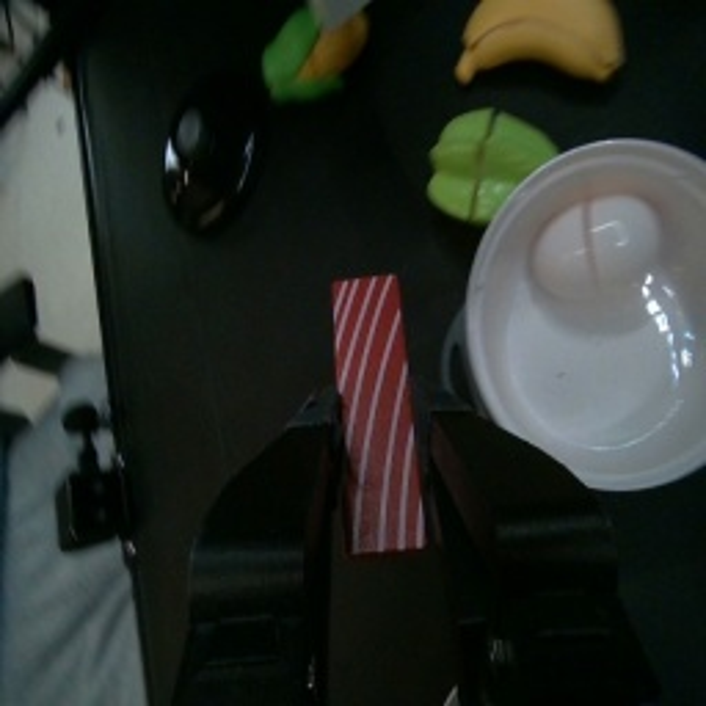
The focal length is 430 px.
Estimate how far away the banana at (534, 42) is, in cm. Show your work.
Real size ≈ 8.8 cm
Edge pixels: (464, 42), (621, 42)
Size in pixels = 621 - 464 = 157 px
Depth = focal length * real size / size in pixels = 430 * 8.8 / 157 = 24.1 cm
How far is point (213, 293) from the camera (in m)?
0.378
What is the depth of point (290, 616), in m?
0.071
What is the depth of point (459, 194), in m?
0.250
